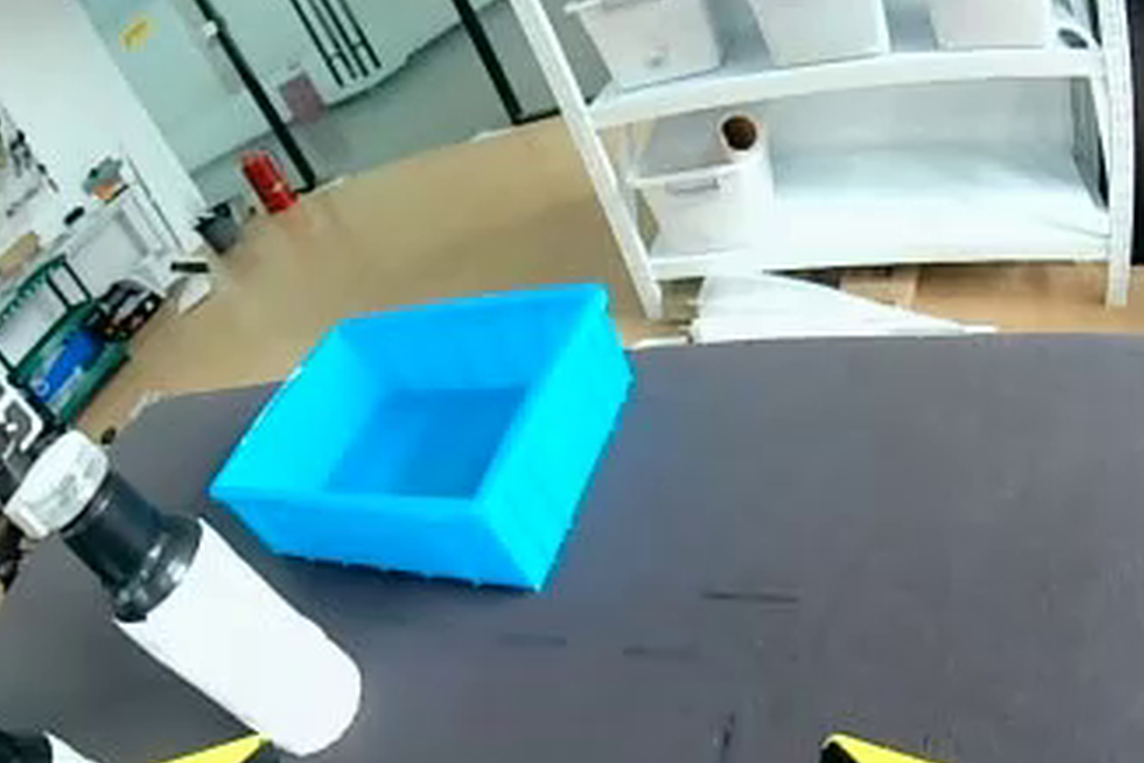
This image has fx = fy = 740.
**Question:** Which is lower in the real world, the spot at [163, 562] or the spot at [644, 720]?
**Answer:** the spot at [644, 720]

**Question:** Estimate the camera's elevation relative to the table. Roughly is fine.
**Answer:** ~28 centimetres

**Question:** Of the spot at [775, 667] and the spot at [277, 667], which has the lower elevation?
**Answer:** the spot at [775, 667]

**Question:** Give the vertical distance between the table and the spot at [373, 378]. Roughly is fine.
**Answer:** ~2 centimetres

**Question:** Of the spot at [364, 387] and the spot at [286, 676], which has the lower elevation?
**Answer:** the spot at [364, 387]

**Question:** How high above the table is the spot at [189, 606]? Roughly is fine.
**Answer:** ~12 centimetres

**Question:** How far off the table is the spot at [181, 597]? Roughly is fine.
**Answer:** ~12 centimetres

